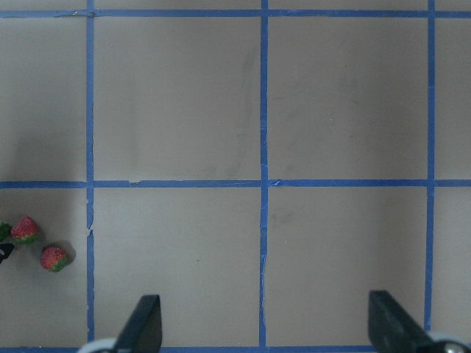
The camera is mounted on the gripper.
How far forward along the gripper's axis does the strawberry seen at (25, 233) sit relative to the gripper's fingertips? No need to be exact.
28 cm.
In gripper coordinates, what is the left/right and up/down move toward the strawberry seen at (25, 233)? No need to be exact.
Left: 29 cm; down: 5 cm.
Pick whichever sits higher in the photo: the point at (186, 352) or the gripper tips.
The gripper tips.
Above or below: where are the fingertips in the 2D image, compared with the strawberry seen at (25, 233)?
Below.
